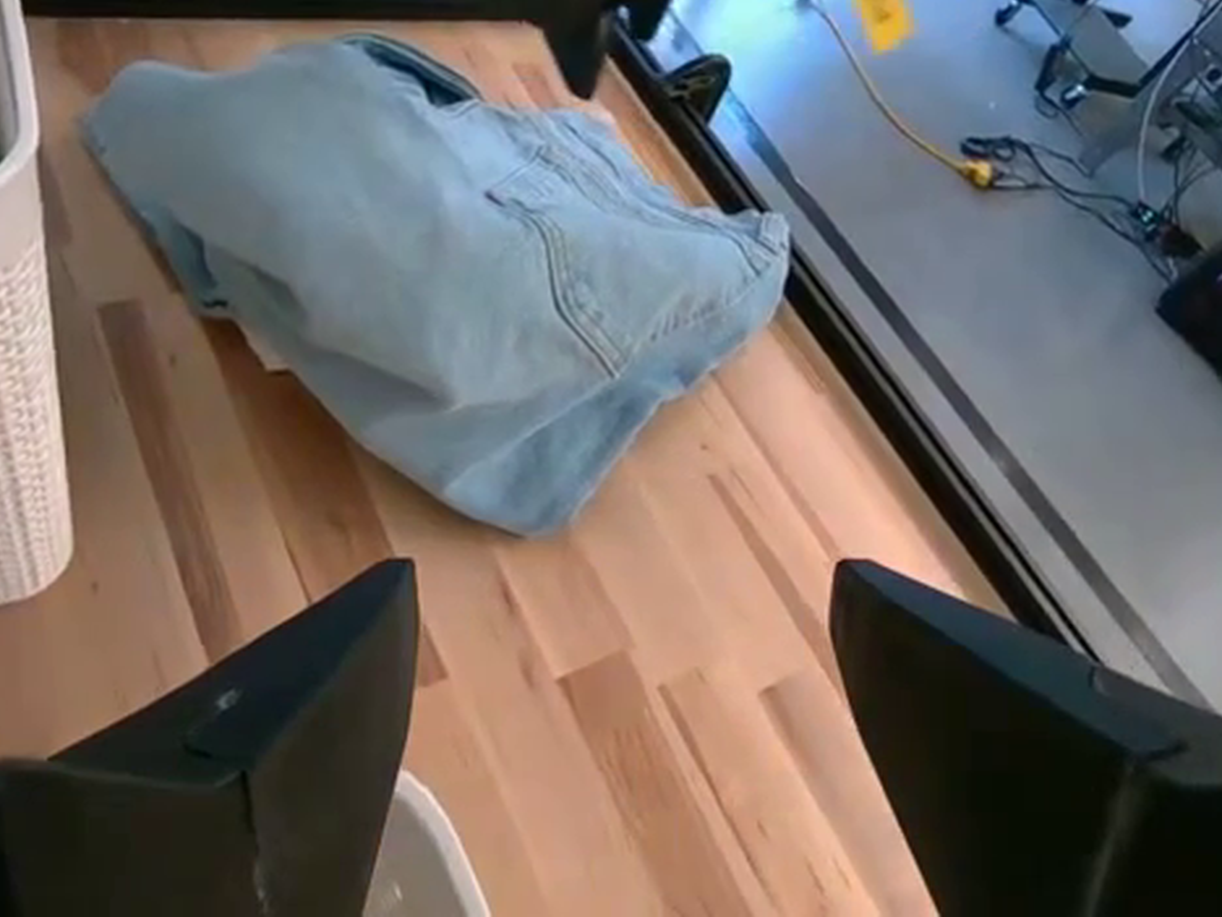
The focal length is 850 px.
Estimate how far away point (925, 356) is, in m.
2.050
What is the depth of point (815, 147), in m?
2.400
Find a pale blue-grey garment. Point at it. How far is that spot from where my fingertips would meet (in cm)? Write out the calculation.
Where the fingertips would meet: pixel (647, 592), depth ≈ 10.9 cm
Pale blue-grey garment: pixel (434, 236), depth ≈ 32.5 cm
Ahead = object depth − fingertip depth = 32.5 − 10.9 = 21.6 cm
Right of the fingertips ≈ -6.0 cm
Down from the fingertips ≈ -9.9 cm
Straight-line distance = √(ahead² + right² + down²) = √(21.6² + (-6.0)² + (-9.9)²) = 24.5 cm
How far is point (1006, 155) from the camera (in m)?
2.713
